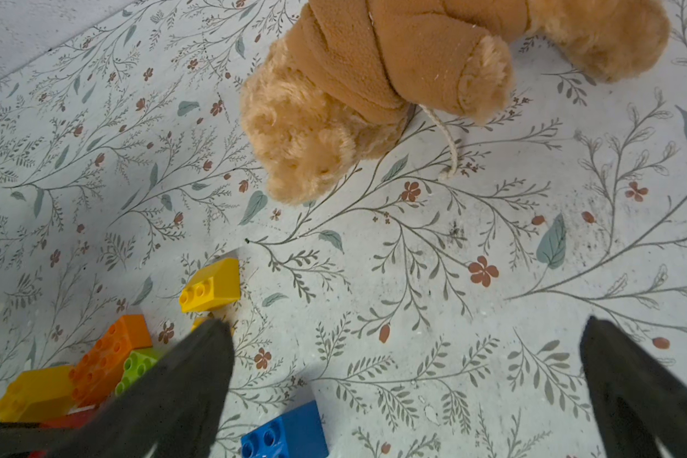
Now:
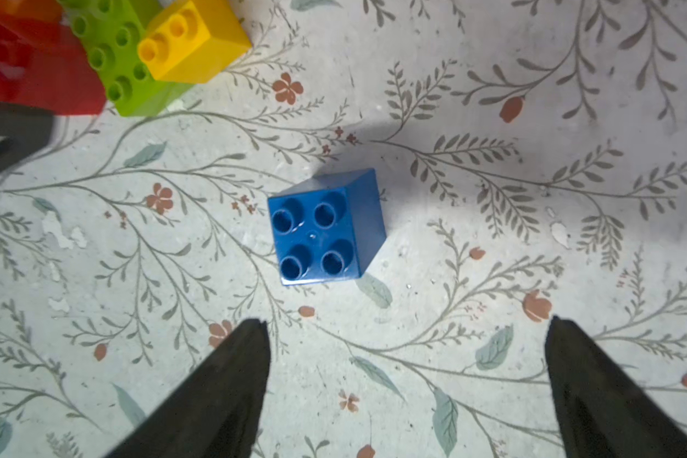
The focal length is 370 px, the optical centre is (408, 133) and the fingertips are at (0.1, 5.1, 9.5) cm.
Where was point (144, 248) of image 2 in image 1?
out of view
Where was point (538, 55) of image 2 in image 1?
[391, 295]
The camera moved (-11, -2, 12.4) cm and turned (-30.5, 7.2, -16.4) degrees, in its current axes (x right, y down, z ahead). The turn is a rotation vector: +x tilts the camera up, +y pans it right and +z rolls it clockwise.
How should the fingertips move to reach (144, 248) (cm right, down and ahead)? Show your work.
In image 1: out of view, so can't triangulate
Depth ≈ 19.3 cm
Right of the camera ≈ -13.9 cm
Down from the camera ≈ 5.6 cm
Offset = (right, down, depth) - fingertips = (-13.9, 5.6, 19.3) - (0.1, 5.1, 9.5) = (-14.0, 0.5, 9.8) cm
If I closed now, would that point be between the fingertips? no
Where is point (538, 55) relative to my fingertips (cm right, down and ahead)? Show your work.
In image 1: (391, 295)
Lens distortion: small
With the camera's turn undone = (391, 295) rotated by (30.5, -7.2, 16.4) degrees = (331, 75)
Parallax in x = 331 - 538 = -207 px
Pixels from centre = 331 - 408 = -77 px
Depth = (focal length · move right - pixels from centre · move ahead) / parallax = (370 · (-11) - (-77) · 12.4) / (-207) = (-4070 - (-954.8)) / (-207) = -3115.2 / (-207) = 15.0 cm
Right of the camera ≈ 5.3 cm
Down from the camera ≈ -3.0 cm
Offset = (right, down, depth) - fingertips = (5.3, -3.0, 15.0) - (0.1, 5.1, 9.5) = (5.2, -8.1, 5.5) cm
If I closed now, would that point be between the fingertips? no
